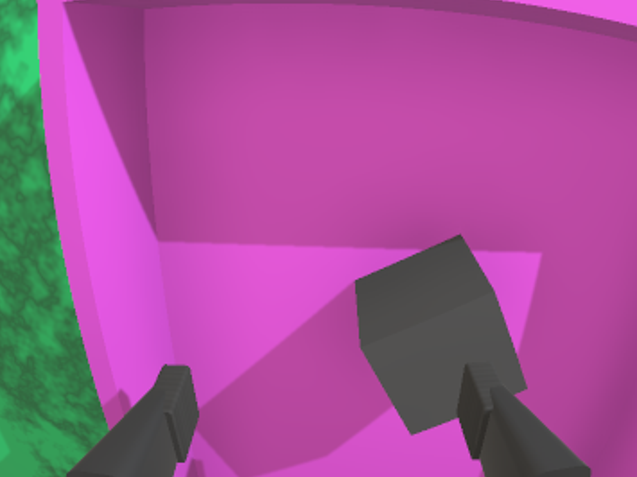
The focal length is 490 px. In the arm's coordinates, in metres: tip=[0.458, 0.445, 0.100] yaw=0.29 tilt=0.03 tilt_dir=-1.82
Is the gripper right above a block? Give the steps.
Block: at (433, 330)
Going straight down, the gripper lands at: (329, 284)
Gap right in the picture ≈ 0.032 m
Gap up in the picture ≈ 0.008 m, ignoring height (the point only appears below the landing spot because of the viewpoint)
Picture right, in the arm's axes = (cos(yaw), sin(yaw)) = (cos(0.29), sin(0.29)) = (0.958, 0.286)
Picture up, in the arm's axes = (-sin(yaw), cos(yaw)) = (-0.286, 0.958)
Move = gap right · picture right + gap up · picture up = 0.032 · (0.958, 0.286) + 0.008 · (-0.286, 0.958) = (0.028, 0.017) m
New position = tip + move = (0.458, 0.445) + (0.028, 0.017) = (0.486, 0.462) m
Distance to move = √(0.028² + 0.017²) = 0.033 m
Lined up (within 0.02 m)? 0.033 ≥ 0.02, so no
